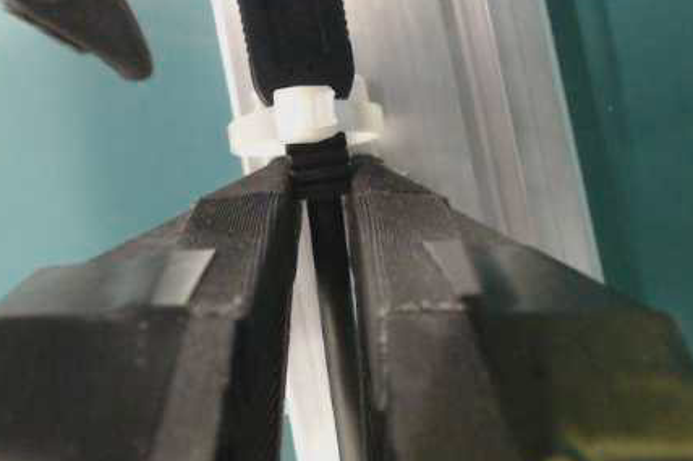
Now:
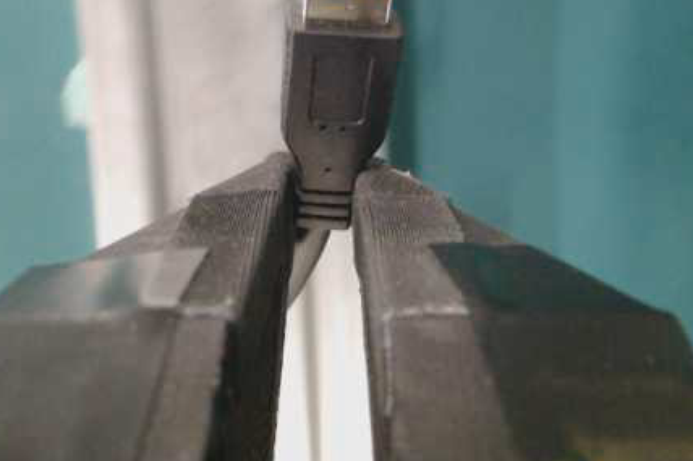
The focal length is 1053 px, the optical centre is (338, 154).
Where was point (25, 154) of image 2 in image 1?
[148, 28]
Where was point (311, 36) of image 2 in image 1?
moved
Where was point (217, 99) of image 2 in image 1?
out of view
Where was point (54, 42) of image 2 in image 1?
out of view
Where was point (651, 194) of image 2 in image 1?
out of view
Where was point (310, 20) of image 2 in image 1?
moved
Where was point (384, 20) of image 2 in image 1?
moved
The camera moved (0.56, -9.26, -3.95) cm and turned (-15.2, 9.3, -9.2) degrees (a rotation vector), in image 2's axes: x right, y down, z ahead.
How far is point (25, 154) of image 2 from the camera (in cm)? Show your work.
Match in image 1: (148, 28)
Lens distortion: small
Without the rotation = (148, 28) rotated by (15.2, -9.3, 9.2) degrees = (-8, -333)
Shift in y = -333 - 154 = -487 px
Pixels from centre = -333 - 154 = -487 px
Depth = (focal length * move down - pixels from centre * move ahead) / shift = (1053 * (-9.26) - (-487) * (-3.95)) / (-487) = (-9750.78 - 1923.65) / (-487) = -11674.43 / (-487) = 24.0 cm
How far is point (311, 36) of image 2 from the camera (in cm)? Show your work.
Match in image 1: it moved, so can't triangulate
Depth by eye ≈ 15.0 cm
